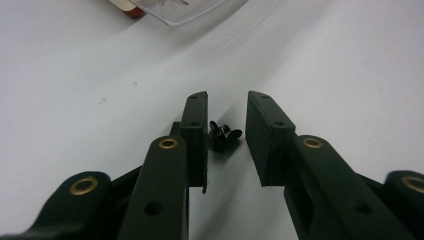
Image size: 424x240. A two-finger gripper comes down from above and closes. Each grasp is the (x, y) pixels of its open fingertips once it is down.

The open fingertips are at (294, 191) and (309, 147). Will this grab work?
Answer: No

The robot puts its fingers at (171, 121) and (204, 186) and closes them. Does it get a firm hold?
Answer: No

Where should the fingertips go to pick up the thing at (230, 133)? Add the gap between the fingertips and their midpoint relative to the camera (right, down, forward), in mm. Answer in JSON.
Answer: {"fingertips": [[212, 171], [234, 114]], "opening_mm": 33, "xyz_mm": [6, 11, 111]}

